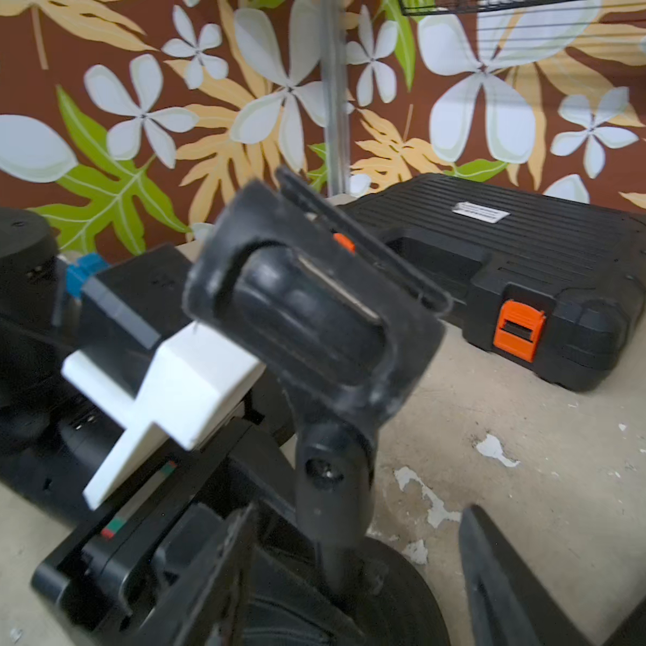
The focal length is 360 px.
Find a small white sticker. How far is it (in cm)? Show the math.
Pixel: (471, 209)
Endpoints: (454, 206), (502, 218)
Span in the image = √((502 - 454)² + (218 - 206)²) = 49 px
Actual span ≈ 6.3 cm
Distance from the camera = focal length × actual span / span in the image = 360 × 6.3 / 49 = 46.3 cm
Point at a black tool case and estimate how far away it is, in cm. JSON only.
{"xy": [550, 272], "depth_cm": 33.5}
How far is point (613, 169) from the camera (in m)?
0.460
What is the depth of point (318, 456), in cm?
8.9
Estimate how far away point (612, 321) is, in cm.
28.2
